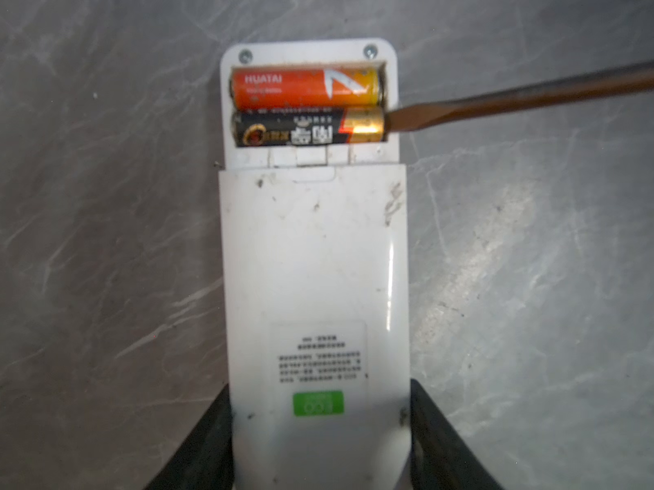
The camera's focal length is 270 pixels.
Given the surface at x=448, y=391 and the surface at x=324, y=352, return the one farther from the camera.
the surface at x=448, y=391
What is the distance between the camera and the surface at x=508, y=232?
9.7cm
distance camera the white remote control at pixel x=314, y=263
8.0cm
Camera-to-surface at x=248, y=374 range?
8.1cm
What's the straight distance from the surface at x=518, y=131 over to the white remote control at pixel x=314, y=263?
7.9cm
